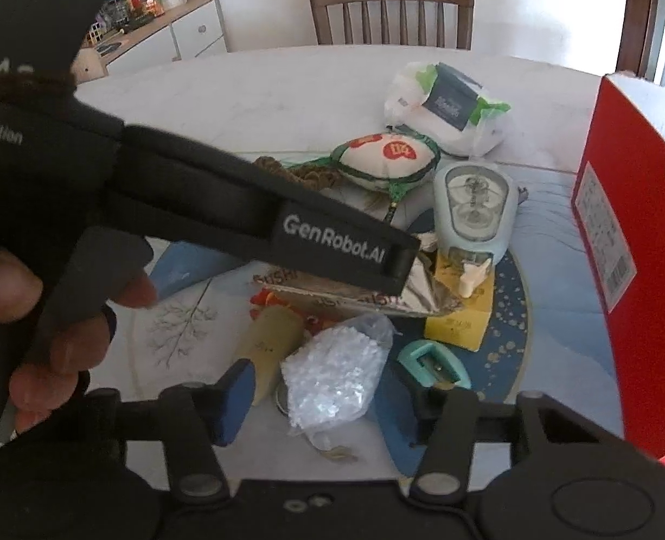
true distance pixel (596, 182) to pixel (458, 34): 96.2 cm
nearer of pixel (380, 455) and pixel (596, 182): pixel (380, 455)
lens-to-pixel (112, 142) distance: 7.2 cm
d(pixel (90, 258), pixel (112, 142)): 4.4 cm
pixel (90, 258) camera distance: 10.1 cm
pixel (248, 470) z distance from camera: 17.2 cm
